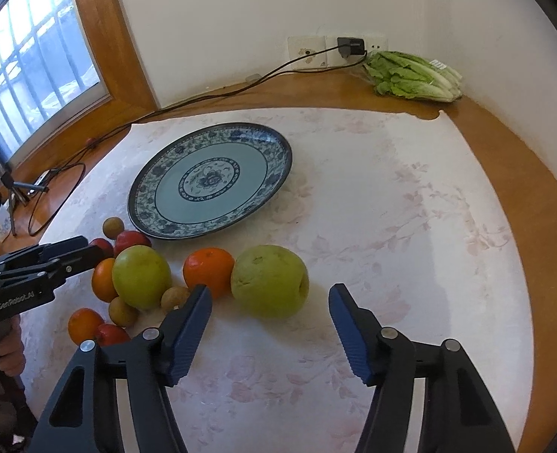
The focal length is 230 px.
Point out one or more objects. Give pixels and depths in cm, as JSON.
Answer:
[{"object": "yellow-green pear", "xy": [269, 280], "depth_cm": 11.5}, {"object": "table", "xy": [384, 201], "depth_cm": 18.4}, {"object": "patterned plate", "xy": [211, 180], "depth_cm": 22.5}]

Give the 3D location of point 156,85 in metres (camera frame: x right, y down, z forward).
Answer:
(-0.279, -0.329, 0.410)

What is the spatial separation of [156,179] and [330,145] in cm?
20.3

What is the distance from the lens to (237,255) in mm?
173

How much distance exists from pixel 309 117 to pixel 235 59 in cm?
29.3

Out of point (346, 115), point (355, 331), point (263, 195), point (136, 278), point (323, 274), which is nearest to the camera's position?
point (355, 331)

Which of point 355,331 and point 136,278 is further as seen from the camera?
point 136,278

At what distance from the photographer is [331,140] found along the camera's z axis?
0.823 ft

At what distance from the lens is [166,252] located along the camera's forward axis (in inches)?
7.20

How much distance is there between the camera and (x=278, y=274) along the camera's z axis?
116 millimetres

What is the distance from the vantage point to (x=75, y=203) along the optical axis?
0.851ft

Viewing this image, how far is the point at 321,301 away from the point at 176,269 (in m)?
0.11

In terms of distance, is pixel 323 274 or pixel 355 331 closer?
pixel 355 331

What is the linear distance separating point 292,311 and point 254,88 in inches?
17.95

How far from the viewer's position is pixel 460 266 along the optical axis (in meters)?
0.13

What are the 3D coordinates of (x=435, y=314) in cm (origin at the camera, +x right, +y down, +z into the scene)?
(10.5, 5.8, 12.0)

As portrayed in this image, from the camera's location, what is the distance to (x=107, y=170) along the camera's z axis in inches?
11.69

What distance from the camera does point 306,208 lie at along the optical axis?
0.19m
